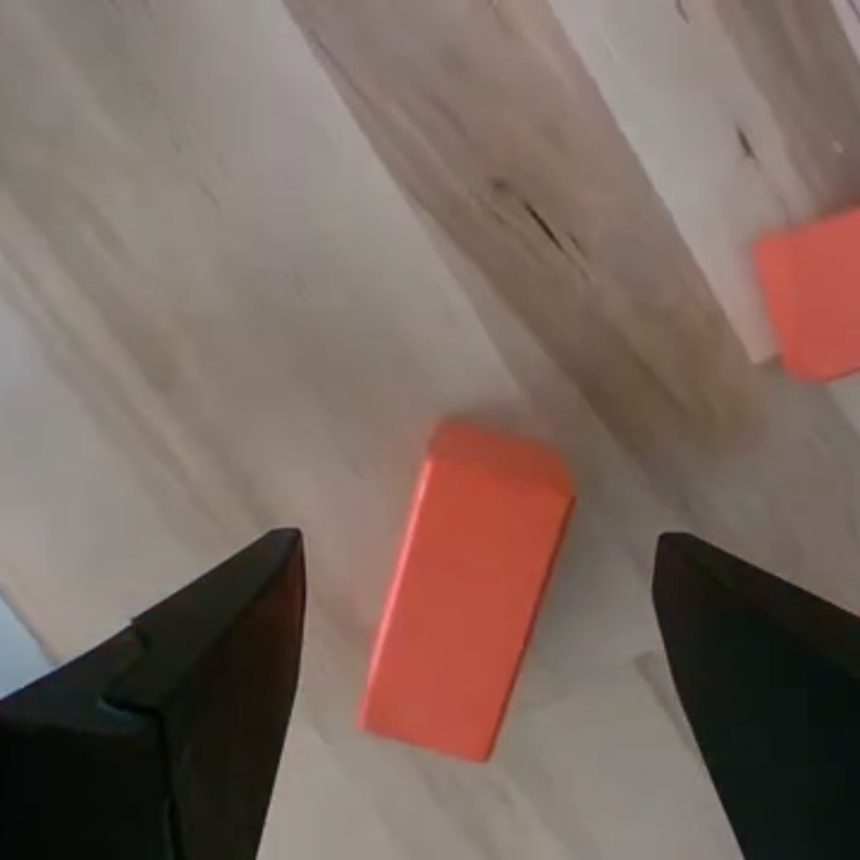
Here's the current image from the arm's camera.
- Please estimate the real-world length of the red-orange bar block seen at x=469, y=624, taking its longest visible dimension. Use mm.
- 65 mm
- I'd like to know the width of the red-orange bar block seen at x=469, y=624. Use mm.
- 28 mm
